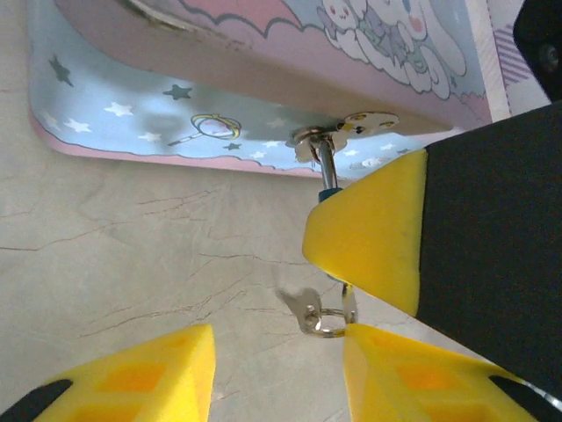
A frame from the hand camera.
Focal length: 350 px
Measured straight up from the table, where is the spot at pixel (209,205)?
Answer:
Its height is 0.0 centimetres.
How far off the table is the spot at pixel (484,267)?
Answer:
It's 10.8 centimetres up.
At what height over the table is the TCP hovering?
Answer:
I'd estimate 5.7 centimetres.
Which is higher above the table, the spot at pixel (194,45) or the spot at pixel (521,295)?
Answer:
The spot at pixel (521,295) is higher.
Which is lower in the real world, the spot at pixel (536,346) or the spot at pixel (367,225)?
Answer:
It's the spot at pixel (367,225).
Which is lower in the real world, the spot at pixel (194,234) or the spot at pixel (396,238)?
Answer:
It's the spot at pixel (194,234).
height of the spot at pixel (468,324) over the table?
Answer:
It's 10.5 centimetres up.
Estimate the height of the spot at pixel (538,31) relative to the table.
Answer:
Its height is 10.9 centimetres.
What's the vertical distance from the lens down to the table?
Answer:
The camera is at 13.1 centimetres.
